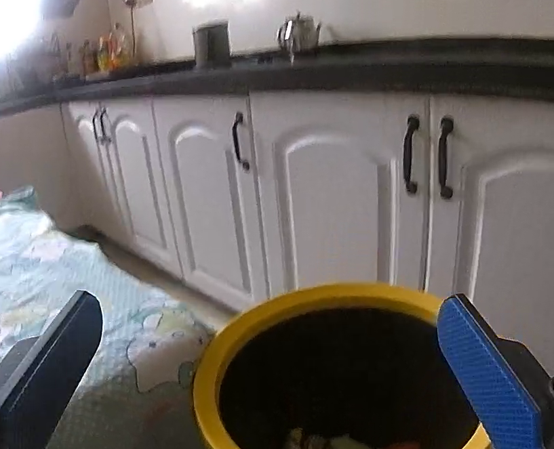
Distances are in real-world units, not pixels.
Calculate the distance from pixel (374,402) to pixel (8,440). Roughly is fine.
It comes to 0.48 metres.
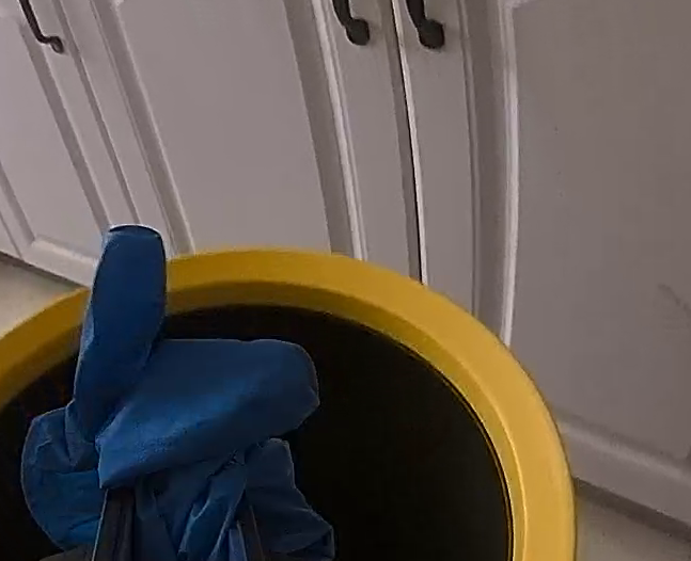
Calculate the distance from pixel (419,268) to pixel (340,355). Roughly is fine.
It comes to 0.33 metres.
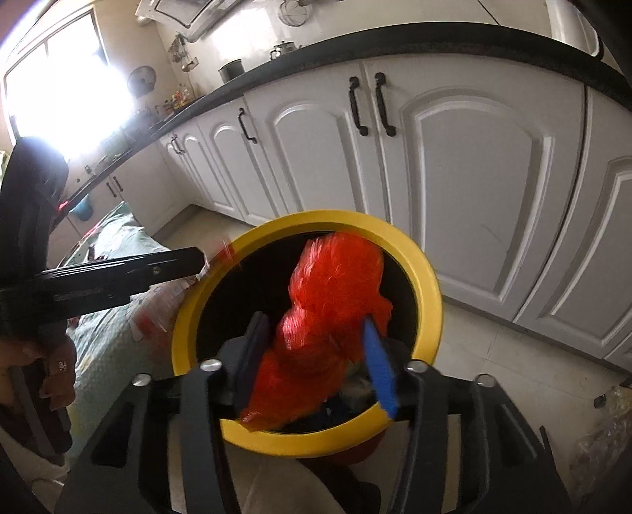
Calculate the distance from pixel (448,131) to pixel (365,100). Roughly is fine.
It comes to 0.17 metres.
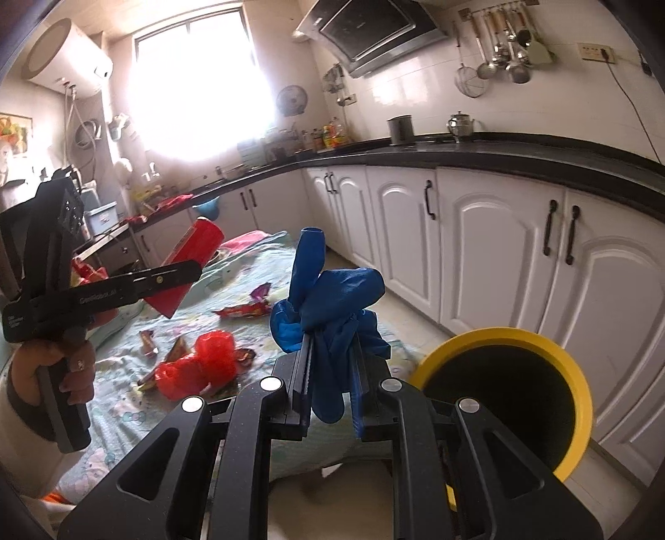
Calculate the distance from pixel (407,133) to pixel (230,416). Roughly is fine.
It comes to 1.35 metres.
